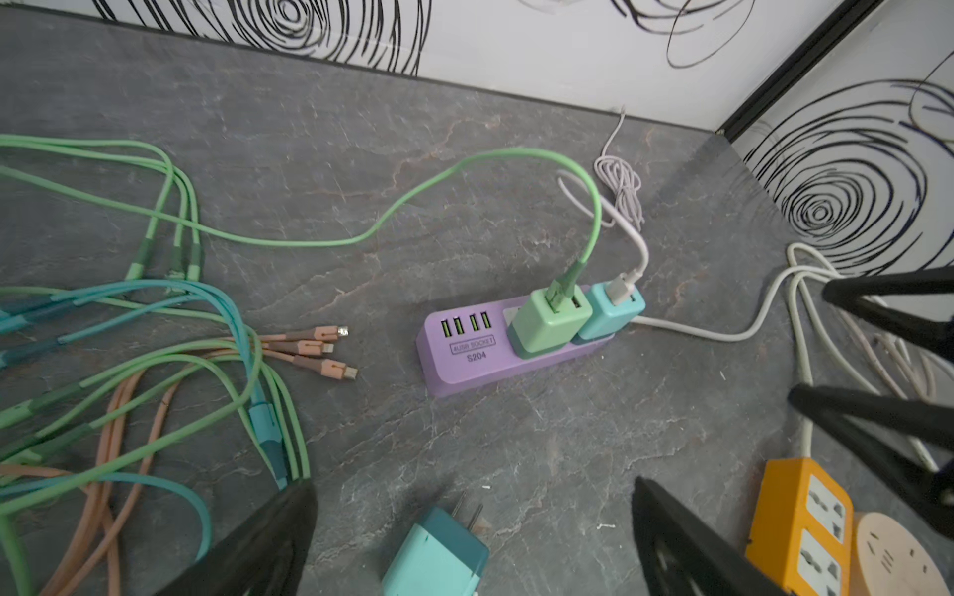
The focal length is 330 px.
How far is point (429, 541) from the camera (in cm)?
17.6
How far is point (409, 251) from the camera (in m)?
0.29
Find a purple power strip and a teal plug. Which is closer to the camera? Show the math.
Purple power strip: pixel (465, 361), depth ≈ 22.5 cm
Teal plug: pixel (438, 563), depth ≈ 17.4 cm
Comparison: 17.4 < 22.5
Closer: teal plug
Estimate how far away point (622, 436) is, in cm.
27.1
